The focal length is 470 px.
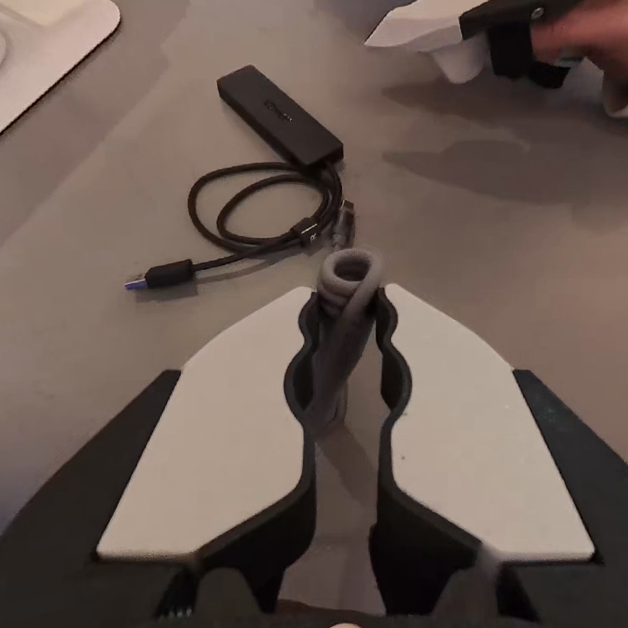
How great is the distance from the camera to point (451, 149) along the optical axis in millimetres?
314

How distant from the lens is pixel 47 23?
0.398m

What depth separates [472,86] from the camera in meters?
0.340

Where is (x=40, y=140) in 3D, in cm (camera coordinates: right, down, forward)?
(-18.5, -11.9, 34.7)

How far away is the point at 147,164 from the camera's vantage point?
1.081ft

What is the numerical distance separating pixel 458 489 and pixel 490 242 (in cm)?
24.0

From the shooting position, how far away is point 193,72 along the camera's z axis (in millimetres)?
367

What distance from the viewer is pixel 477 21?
0.237 meters

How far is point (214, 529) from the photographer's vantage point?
0.066 metres

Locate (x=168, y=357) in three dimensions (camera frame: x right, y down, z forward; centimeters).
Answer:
(-7.7, 2.4, 26.5)

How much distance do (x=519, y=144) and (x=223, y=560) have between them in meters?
0.327

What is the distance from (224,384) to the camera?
92 mm

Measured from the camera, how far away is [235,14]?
0.395 metres

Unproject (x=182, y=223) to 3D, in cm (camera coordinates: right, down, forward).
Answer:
(-7.9, -5.7, 30.6)
